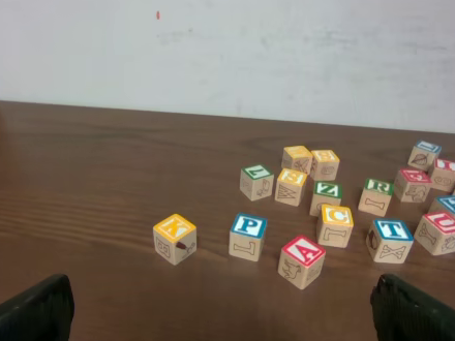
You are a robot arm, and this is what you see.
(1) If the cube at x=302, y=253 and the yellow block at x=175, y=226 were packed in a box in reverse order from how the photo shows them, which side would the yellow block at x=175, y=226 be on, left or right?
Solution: Right
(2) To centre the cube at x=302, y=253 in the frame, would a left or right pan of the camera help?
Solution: Right
